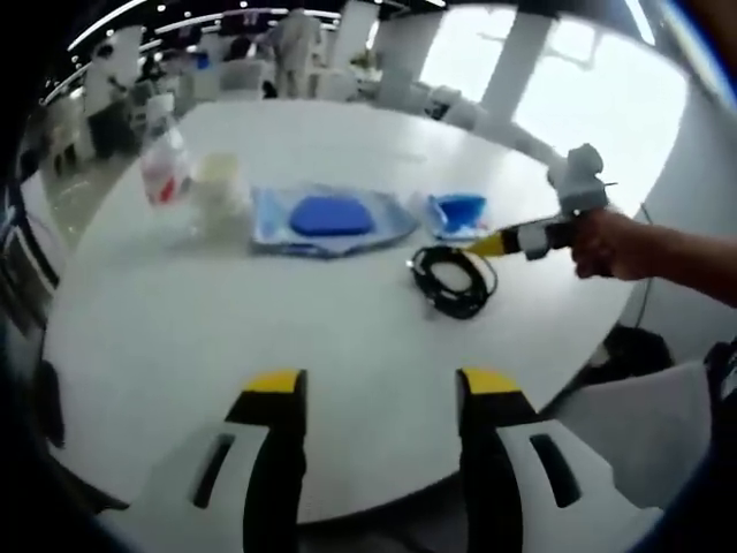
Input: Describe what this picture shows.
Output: A wide-angle view past two yellow-tipped gripper jaws shows a white table with a bottle, a pale container, blue packages and a coiled black cable, while a hand at the right holds another yellow-tipped device.
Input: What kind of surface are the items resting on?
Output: They are on a smooth white table with a rounded edge.
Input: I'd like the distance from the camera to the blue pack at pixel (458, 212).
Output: About 382 mm.
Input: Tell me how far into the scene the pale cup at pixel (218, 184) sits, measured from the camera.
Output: Roughly 196 mm.
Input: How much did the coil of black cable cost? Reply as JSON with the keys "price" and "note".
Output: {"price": null, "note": "The photo doesn't show what the cable cost."}
